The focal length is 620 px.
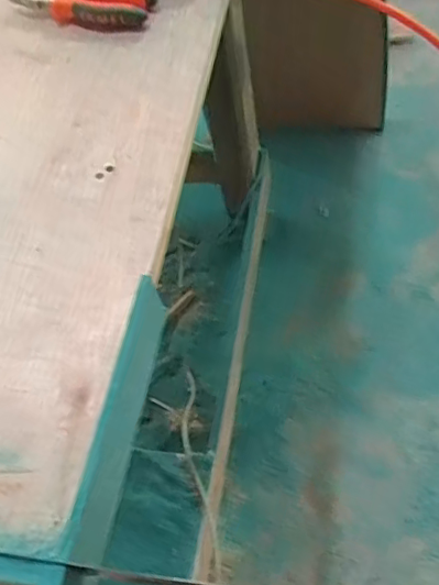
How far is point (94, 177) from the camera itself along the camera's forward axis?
0.59 m

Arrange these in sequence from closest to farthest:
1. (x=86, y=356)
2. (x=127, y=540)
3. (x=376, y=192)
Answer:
(x=86, y=356), (x=127, y=540), (x=376, y=192)

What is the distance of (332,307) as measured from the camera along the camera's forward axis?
1.36m

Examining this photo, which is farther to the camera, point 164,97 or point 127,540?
point 127,540

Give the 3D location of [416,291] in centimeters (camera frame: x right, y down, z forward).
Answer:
(44.4, 0.0, 137.9)

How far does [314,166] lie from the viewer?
1.66 meters

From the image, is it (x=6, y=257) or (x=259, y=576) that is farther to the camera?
(x=259, y=576)

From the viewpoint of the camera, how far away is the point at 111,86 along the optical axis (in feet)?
2.15

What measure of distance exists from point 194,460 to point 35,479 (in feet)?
2.08

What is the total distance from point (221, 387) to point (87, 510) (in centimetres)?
98.7

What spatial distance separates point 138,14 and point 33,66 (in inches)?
4.99

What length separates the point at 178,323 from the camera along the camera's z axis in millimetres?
1420

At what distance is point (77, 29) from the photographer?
0.73 m

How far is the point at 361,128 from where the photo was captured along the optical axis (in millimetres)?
1721

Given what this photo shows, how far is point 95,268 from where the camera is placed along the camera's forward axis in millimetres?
519

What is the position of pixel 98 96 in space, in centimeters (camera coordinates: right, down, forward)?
(-12.2, -19.6, 64.8)

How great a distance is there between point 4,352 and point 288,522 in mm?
837

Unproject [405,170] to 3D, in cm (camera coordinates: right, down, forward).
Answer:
(48.2, -31.1, 161.1)

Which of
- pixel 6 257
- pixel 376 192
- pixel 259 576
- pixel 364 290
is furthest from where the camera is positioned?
pixel 376 192

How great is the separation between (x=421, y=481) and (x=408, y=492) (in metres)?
0.04

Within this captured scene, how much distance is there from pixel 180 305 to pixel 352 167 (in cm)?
61.0

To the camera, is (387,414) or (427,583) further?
(387,414)

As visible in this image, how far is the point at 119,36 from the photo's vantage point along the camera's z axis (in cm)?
71.2
